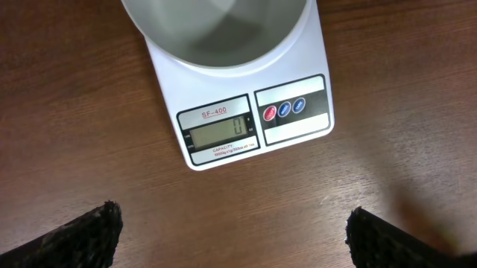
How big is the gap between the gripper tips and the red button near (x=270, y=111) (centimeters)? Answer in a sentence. Distance from the claw tips to the red button near (x=270, y=111) is estimated at 14.8 cm.
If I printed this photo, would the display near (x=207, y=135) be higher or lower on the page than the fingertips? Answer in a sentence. In the photo, the display near (x=207, y=135) appears higher than the fingertips.
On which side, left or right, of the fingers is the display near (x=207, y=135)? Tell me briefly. The display near (x=207, y=135) lies to the gripper's left.
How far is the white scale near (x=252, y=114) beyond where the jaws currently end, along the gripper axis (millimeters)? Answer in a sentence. The approach depth from the fingertips to the white scale near (x=252, y=114) is about 142 mm.
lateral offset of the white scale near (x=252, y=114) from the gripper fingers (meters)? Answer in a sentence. The lateral offset of the white scale near (x=252, y=114) from the gripper fingertips is 0.013 m to the right.
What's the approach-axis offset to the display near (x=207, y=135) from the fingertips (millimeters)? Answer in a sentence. The along-axis distance from the fingertips to the display near (x=207, y=135) works out to 133 mm.
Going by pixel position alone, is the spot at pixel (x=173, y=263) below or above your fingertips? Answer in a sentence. The spot at pixel (x=173, y=263) appears below the fingertips in the picture.
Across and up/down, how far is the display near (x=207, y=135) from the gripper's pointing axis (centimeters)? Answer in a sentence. The gripper should go 2.9 cm to the left and 2.9 cm down.
